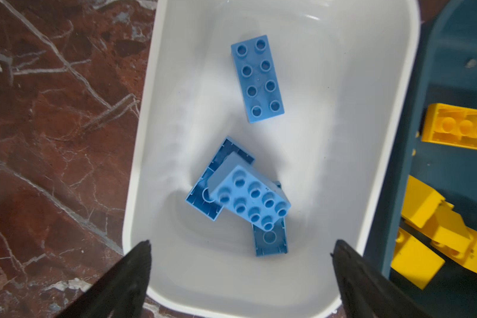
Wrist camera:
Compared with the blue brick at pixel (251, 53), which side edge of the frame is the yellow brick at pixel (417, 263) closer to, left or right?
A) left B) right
B
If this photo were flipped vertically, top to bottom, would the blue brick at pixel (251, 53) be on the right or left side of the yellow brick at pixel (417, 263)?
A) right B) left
B
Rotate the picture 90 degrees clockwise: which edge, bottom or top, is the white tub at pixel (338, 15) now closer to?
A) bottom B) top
A
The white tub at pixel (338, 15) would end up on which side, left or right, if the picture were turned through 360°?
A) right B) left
A
